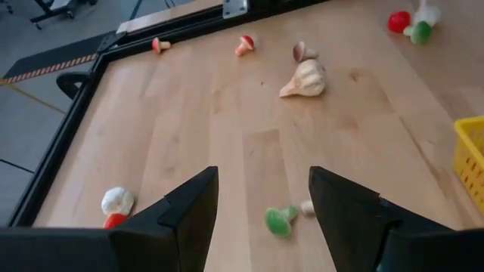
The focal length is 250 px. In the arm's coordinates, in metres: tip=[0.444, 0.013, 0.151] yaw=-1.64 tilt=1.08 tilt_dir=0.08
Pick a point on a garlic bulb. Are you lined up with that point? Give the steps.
Garlic bulb: pixel (304, 78)
Going straight down, the gripper lands at: (299, 265)
Gap right in the picture ≈ 0.039 m
Gap up in the picture ≈ 0.205 m
Picture right, in the arm's axes = (cos(yaw), sin(yaw)) = (cos(-1.64), sin(-1.64)) = (-0.069, -0.998)
Picture up, in the arm's axes = (-sin(yaw), cos(yaw)) = (0.998, -0.069)
Move = gap right * picture right + gap up * picture up = 0.039 * (-0.069, -0.998) + 0.205 * (0.998, -0.069) = (0.202, -0.053) m
Target = tip + move = (0.444, 0.013) + (0.202, -0.053) = (0.646, -0.040) m
Distance to move = sqrt(0.202^2 + (-0.053)^2) = 0.209 m
Lined up (within 0.02 m)? 0.209 >= 0.02, so no
